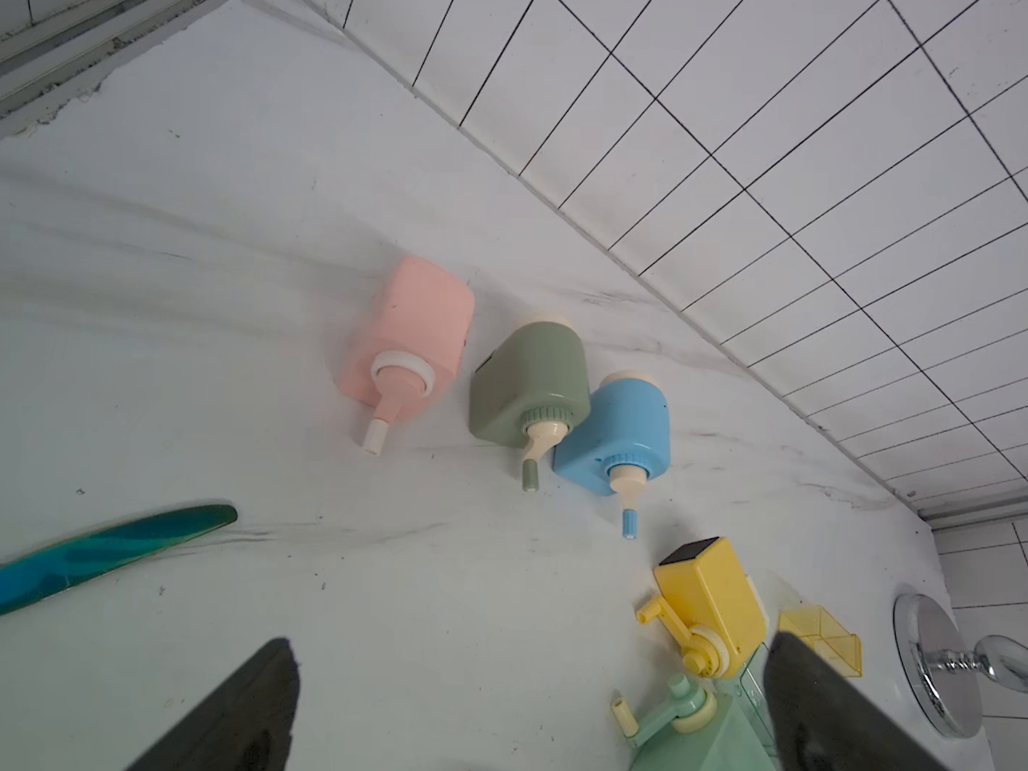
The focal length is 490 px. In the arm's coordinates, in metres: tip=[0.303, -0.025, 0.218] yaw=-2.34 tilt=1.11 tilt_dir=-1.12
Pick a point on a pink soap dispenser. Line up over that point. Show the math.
Pink soap dispenser: at (407, 350)
Spot straight below the gripper: (271, 674)
Offset right in the picture ≈ 0.019 m
Offset up in the picture ≈ 0.140 m
Picture right, in the arm's axes = (cos(yaw), sin(yaw)) = (cos(-2.34), sin(-2.34)) = (-0.696, -0.718)
Picture up, in the arm's axes = (-sin(yaw), cos(yaw)) = (0.718, -0.696)
Move = offset right × picture right + offset up × picture up = 0.019 × (-0.696, -0.718) + 0.140 × (0.718, -0.696) = (0.087, -0.111) m
Target = tip + move = (0.303, -0.025) + (0.087, -0.111) = (0.390, -0.136) m
Distance to move = √(0.087² + (-0.111)²) = 0.141 m
Lined up already (within 0.02 m)? 0.141 ≥ 0.02, so no
